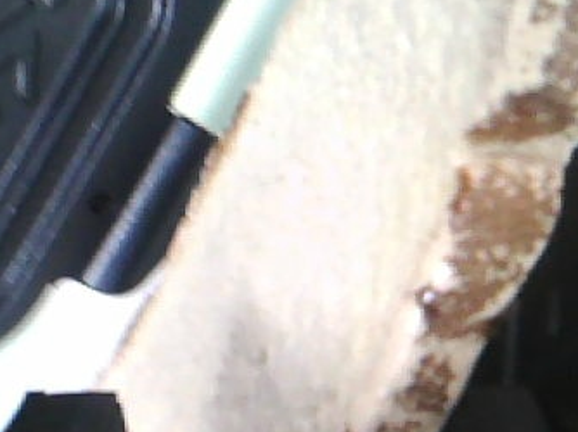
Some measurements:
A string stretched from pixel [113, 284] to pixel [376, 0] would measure 12.7 cm.
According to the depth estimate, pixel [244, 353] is 14.5 cm from the camera.
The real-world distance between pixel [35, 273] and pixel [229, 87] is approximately 7.1 cm.
